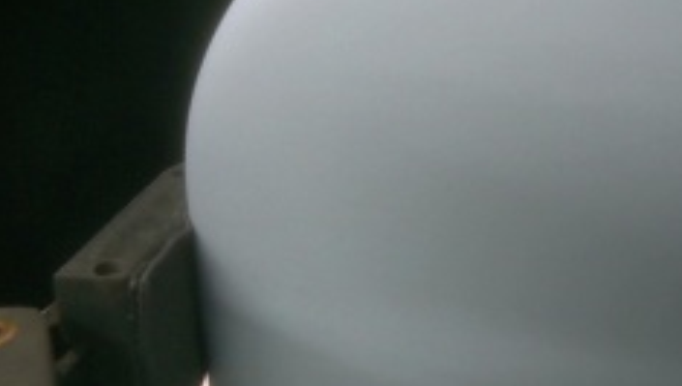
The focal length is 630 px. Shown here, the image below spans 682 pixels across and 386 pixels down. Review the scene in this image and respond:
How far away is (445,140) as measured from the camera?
64 millimetres

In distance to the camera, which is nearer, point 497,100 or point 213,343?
point 497,100

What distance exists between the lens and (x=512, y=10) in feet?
0.205

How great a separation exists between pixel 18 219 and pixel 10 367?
1294 mm

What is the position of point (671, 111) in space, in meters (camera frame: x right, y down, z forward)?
(0.034, -0.008, 0.060)

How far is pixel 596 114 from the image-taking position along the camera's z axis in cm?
6.1

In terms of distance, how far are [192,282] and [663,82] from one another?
6.1 cm

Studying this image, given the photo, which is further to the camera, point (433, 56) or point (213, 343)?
point (213, 343)

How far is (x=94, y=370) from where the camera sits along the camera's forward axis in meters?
0.075

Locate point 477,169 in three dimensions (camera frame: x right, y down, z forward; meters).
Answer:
(0.014, -0.002, 0.064)

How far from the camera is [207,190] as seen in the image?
0.080 m

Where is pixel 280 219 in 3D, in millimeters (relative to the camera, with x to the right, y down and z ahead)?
(-7, 3, 73)

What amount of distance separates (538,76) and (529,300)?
0.023 m

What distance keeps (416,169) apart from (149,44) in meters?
1.337

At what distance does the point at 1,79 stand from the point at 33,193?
21.5cm

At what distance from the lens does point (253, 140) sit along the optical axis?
0.074m

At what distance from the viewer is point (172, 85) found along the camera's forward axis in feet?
4.460

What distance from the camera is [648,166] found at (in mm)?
61

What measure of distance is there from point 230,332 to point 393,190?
0.099 ft

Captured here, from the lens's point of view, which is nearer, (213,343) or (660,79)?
(660,79)

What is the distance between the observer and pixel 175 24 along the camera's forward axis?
132.4 centimetres
